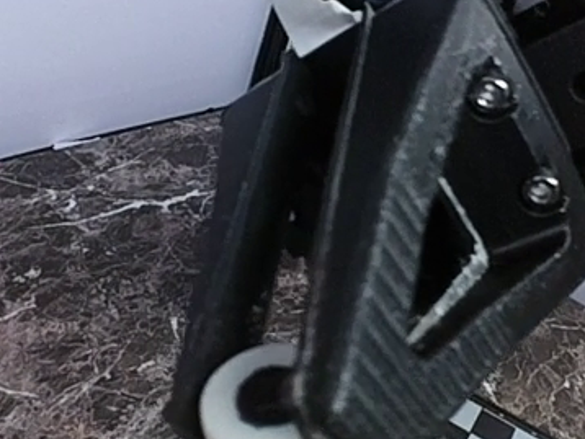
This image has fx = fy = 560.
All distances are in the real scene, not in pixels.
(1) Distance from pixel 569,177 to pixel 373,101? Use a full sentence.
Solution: Measured point to point, pixel 373,101 and pixel 569,177 are 4.5 centimetres apart.
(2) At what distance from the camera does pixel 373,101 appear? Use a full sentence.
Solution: The distance between the lens and pixel 373,101 is 8.3 centimetres.
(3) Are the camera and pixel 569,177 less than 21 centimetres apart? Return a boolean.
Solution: true
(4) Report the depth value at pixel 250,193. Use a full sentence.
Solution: Relative to the camera, pixel 250,193 sits at a depth of 9.0 centimetres.
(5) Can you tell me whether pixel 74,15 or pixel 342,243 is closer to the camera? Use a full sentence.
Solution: Of pixel 74,15 and pixel 342,243, nearest the camera position is pixel 342,243.
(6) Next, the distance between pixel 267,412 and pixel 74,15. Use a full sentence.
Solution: Between pixel 267,412 and pixel 74,15, the distance is 60.8 centimetres.
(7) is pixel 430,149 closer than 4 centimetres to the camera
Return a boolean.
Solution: false
